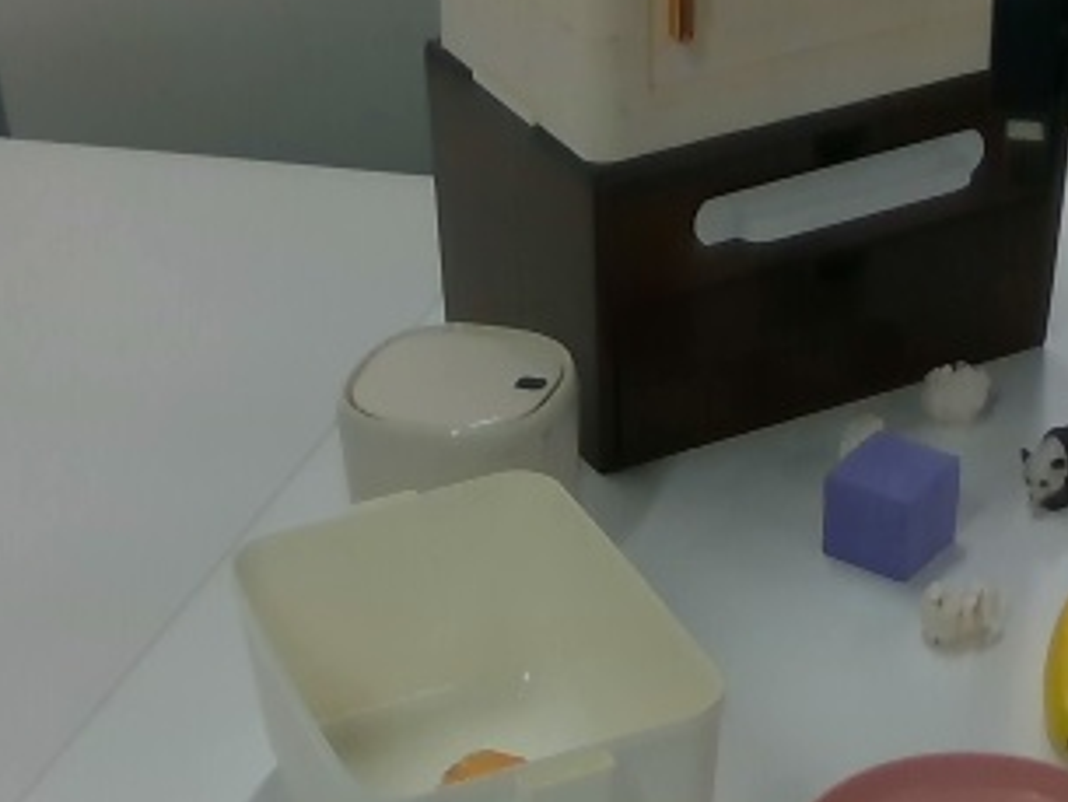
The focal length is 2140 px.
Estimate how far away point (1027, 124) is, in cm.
96.8
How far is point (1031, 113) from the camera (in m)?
0.947
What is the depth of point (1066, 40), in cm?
95.6
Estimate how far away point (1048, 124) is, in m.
0.971
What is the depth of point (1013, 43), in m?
0.934
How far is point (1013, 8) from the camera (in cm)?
92.7
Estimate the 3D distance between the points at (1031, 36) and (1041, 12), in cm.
1.1
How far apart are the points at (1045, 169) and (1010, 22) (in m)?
0.081
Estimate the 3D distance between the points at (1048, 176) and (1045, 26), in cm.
8.3
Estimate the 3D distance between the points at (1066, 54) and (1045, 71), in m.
0.029
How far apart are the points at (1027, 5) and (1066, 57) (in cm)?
4.3
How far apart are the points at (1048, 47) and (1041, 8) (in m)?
0.018
